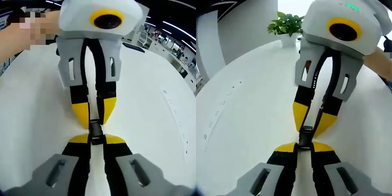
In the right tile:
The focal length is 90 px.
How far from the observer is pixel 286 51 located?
20.73 inches

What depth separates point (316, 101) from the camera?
17.7 cm

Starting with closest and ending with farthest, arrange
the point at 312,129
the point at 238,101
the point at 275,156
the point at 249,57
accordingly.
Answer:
1. the point at 275,156
2. the point at 312,129
3. the point at 238,101
4. the point at 249,57

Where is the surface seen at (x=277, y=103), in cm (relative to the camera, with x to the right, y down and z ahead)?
(-3.5, 1.1, 18.3)

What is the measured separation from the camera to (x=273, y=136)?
0.425 ft

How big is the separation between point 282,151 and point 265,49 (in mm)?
859

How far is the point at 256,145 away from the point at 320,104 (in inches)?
5.67

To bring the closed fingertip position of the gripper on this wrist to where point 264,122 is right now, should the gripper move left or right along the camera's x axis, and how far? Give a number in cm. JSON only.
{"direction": "left", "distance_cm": 6.5}

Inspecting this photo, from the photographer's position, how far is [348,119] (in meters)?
0.135

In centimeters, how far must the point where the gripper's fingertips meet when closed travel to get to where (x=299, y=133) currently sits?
0.5

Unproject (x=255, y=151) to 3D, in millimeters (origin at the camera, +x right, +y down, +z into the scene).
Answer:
(-64, 84, 111)

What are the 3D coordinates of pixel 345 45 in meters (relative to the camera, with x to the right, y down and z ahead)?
(0.050, -0.054, 0.063)

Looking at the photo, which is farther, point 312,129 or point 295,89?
point 295,89

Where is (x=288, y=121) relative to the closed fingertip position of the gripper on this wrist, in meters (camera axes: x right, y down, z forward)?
(-0.018, -0.018, 0.028)

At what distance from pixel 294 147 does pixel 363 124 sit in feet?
0.452

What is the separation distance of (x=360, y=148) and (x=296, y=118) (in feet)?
0.396

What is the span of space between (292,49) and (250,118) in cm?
57.9

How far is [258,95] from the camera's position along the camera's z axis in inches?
8.17

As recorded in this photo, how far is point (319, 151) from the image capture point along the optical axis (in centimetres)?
7.3

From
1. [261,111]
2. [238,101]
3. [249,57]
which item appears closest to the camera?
[261,111]

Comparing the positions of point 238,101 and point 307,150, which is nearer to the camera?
point 307,150

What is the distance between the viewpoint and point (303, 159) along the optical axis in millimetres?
98

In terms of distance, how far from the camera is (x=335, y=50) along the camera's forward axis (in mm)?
89

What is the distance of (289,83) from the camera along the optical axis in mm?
233

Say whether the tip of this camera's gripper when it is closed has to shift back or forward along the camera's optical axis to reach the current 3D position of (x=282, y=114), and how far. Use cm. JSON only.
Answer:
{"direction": "forward", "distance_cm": 3.9}

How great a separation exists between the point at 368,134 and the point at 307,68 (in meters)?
0.158

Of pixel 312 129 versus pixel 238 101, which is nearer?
pixel 312 129
